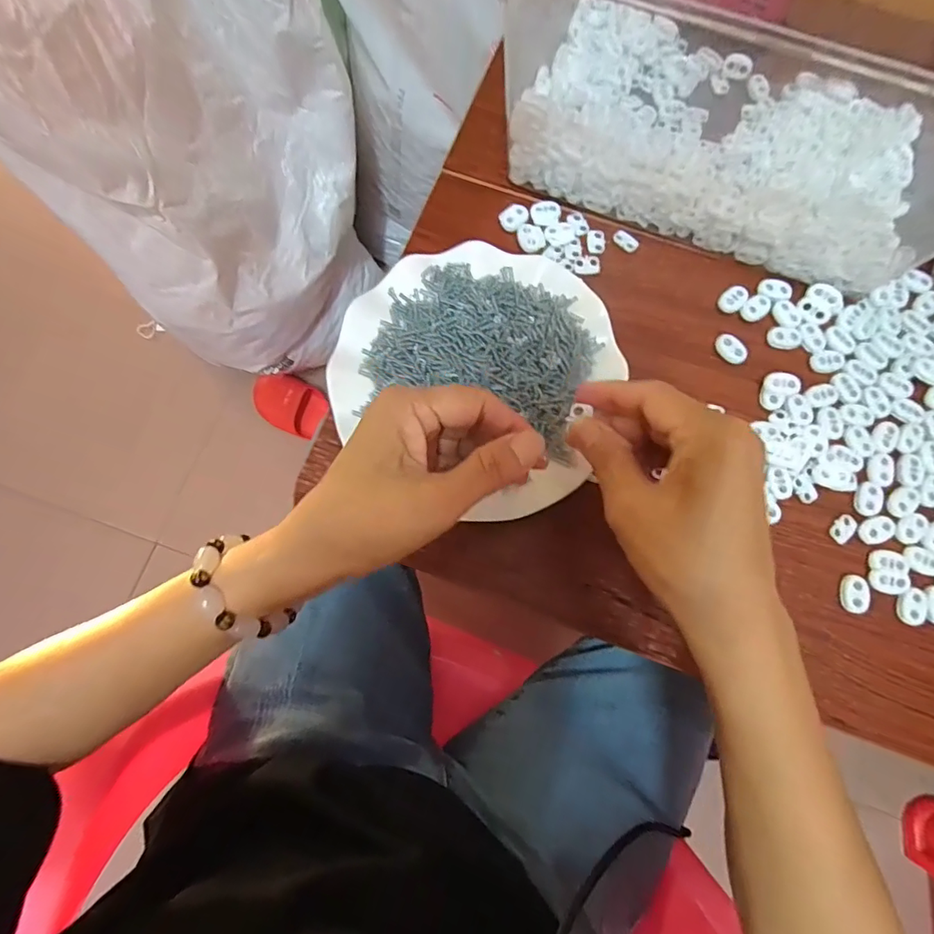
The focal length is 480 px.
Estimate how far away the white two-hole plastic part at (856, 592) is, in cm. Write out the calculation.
Endpoints: (855, 574), (855, 614)
Actual size ≈ 2.5 cm
Size in the image = 614 − 574 = 40 px
Distance from the camera = focal length × actual size ÷ size in the image = 480 × 2.5 ÷ 40 = 30.0 cm
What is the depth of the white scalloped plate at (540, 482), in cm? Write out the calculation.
Endpoints: (325, 377), (629, 377)
Actual size ≈ 20.3 cm
Size in the image = 629 − 325 = 304 px
Distance from the camera = focal length × actual size ÷ size in the image = 480 × 20.3 ÷ 304 = 32.1 cm
